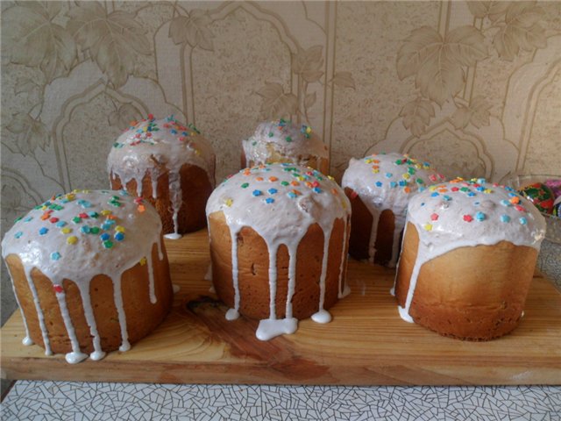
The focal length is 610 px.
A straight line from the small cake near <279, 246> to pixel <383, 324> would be 9.9 cm long.
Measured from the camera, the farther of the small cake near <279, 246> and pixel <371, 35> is pixel <371, 35>.
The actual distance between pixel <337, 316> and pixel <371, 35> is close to 28.0 cm.
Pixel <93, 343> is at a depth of 41.7 cm.
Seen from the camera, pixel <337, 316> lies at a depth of 45.9 cm.
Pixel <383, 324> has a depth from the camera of 45.1 cm.
